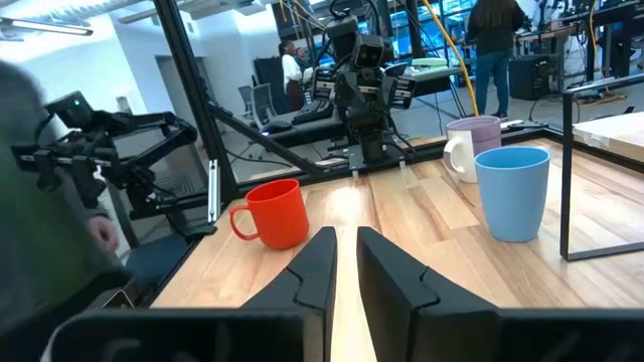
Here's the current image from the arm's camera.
(1) Depth check: which is nearer the camera, the table @ (403, 219) or pixel (121, 16)?
Solution: table @ (403, 219)
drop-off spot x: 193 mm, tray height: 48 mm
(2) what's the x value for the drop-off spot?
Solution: 193 mm
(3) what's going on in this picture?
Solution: a robot gripper reaches over a light wooden table with a few mugs on it, with robot arms and people around a lab in the background.
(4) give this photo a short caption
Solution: mugs on a wooden tabletop in a robotics lab.
(5) Estimate how far from the lens pixel (424, 144) is. Use millimeters. Digits only.
Solution: 809
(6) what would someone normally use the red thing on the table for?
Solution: it's for drinking hot drinks like coffee or tea.
